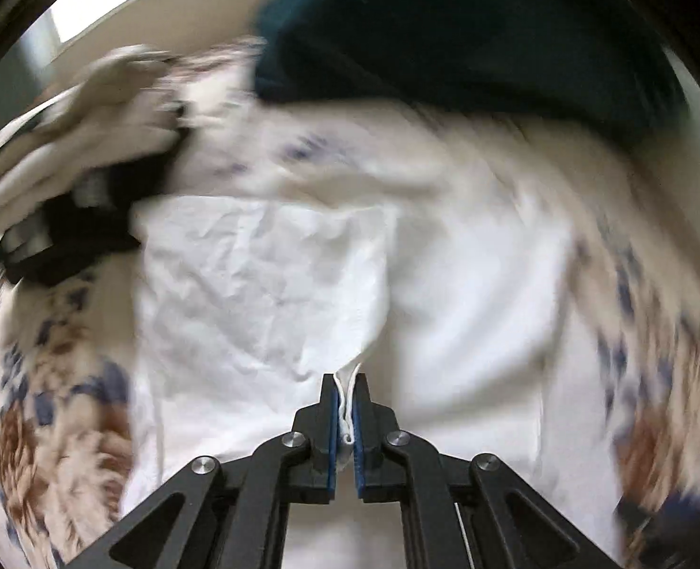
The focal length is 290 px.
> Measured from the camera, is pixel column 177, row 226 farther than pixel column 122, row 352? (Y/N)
Y
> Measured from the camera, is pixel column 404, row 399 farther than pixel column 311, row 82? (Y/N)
N
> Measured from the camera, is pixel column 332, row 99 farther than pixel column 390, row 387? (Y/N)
Y
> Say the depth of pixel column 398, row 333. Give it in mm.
It's about 172mm away.
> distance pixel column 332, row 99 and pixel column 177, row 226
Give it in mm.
Estimated: 253mm.
